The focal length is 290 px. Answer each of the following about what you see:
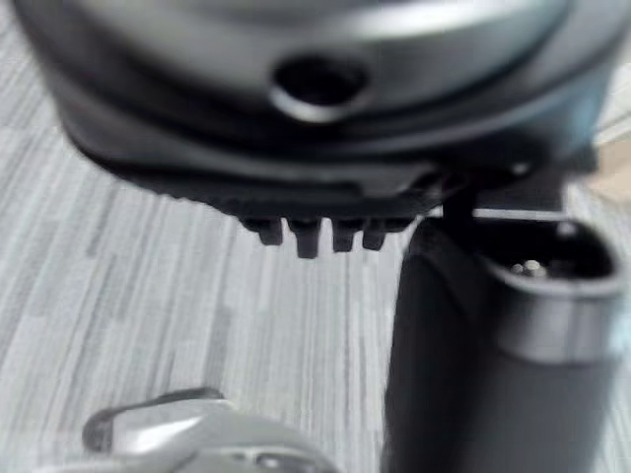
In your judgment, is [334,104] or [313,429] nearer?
[334,104]

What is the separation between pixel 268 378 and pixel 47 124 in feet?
1.994

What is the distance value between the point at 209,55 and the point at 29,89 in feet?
2.473

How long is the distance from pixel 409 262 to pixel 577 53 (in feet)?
0.142

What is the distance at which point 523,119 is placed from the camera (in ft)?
0.143

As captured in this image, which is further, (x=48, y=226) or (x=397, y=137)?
(x=48, y=226)

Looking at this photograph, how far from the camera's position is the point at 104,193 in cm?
51.8

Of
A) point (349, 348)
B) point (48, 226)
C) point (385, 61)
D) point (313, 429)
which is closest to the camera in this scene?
point (385, 61)

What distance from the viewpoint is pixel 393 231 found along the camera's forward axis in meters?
0.104

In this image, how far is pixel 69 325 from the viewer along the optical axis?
17.80 inches

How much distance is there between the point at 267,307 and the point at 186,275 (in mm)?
164

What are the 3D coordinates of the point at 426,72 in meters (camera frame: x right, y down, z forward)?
(0.014, -0.027, 0.043)

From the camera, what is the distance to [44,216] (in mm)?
473

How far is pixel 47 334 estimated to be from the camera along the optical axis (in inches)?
17.26

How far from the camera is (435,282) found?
0.059 m

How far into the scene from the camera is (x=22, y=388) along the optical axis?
1.346 ft

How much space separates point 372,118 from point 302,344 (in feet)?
1.960

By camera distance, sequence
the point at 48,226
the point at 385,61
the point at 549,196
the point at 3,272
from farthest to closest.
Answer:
the point at 48,226
the point at 3,272
the point at 549,196
the point at 385,61

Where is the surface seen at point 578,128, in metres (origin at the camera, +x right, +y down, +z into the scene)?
(0.058, -0.030, 0.068)

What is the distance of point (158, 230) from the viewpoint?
21.29 inches

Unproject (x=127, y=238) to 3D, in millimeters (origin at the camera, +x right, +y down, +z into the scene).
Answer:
(-355, -31, 516)
